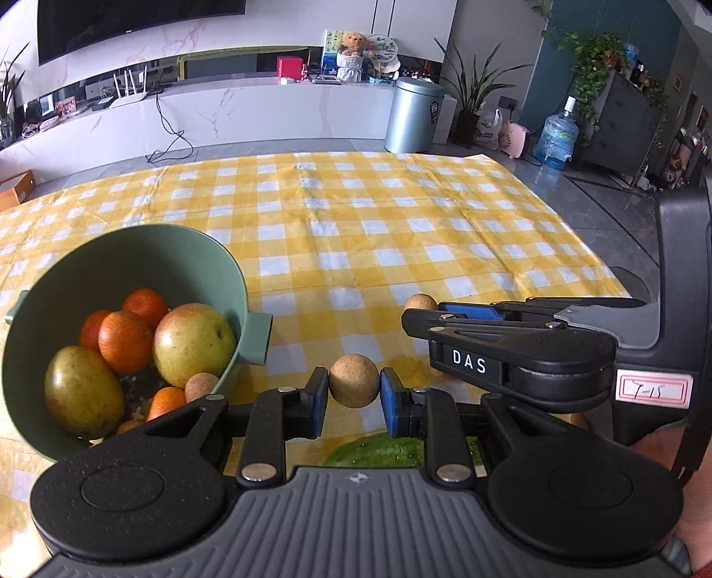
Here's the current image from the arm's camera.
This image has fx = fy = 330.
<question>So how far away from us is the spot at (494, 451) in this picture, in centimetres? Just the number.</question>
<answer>8.0</answer>
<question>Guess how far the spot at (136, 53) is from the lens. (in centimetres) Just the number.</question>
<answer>108.8</answer>
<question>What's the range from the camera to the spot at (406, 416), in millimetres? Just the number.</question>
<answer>103</answer>
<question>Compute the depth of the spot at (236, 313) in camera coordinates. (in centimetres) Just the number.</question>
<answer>21.4</answer>
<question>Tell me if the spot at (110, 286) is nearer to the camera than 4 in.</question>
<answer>No</answer>
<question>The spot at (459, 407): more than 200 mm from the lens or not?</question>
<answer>No</answer>
